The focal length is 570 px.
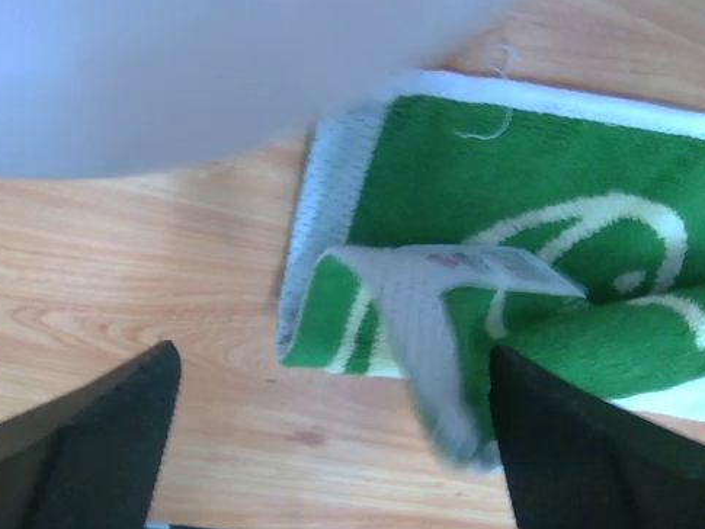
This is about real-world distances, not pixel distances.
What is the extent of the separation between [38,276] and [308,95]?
0.111 m

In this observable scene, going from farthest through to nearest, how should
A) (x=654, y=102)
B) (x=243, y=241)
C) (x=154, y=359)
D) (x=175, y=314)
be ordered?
(x=175, y=314)
(x=243, y=241)
(x=654, y=102)
(x=154, y=359)

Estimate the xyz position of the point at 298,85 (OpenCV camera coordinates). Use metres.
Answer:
(-0.014, -0.045, 0.142)

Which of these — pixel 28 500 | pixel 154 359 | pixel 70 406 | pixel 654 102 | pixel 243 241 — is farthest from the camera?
pixel 243 241

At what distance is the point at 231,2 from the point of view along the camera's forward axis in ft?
0.419

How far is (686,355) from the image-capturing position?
0.551 ft

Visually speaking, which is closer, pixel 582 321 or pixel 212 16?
pixel 212 16

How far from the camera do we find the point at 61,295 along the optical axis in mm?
190

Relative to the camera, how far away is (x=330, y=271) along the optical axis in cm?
16.9

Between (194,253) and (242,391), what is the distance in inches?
3.02

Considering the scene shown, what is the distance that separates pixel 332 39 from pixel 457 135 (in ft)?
0.134

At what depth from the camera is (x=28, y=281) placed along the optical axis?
7.27 inches

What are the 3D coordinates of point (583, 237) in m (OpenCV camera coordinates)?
(0.071, -0.008, 0.175)

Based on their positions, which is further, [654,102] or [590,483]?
[654,102]

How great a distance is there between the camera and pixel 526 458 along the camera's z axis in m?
0.117

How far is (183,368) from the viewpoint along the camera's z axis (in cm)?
22.0

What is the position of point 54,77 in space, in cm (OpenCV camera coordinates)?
(-7.3, -4.5, 13.6)

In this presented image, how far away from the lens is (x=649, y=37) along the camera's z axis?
138 mm

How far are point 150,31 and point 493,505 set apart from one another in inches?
11.51

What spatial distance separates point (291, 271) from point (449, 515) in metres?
0.216

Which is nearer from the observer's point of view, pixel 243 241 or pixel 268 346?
pixel 243 241

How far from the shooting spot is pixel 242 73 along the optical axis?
139 mm

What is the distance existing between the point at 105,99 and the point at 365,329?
0.099m
